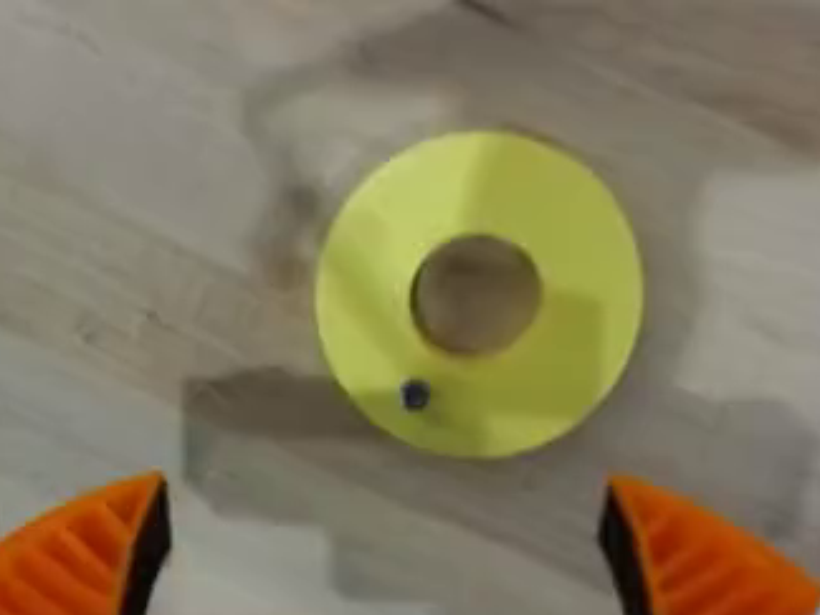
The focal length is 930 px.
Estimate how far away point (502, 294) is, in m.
0.26
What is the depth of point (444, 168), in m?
0.24
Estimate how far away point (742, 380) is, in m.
0.27
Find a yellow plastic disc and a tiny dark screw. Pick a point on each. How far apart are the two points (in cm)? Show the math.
Yellow plastic disc: pixel (482, 289), depth ~ 26.4 cm
Tiny dark screw: pixel (416, 396), depth ~ 26.2 cm
Difference in the image plane ~ 3.6 cm
Depth difference = 26.4 - 26.2 = 0.2 cm
Straight-line distance = sqrt(difference in the image plane**2 + depth difference**2) = sqrt(3.6**2 + 0.2**2) = 3.6 cm
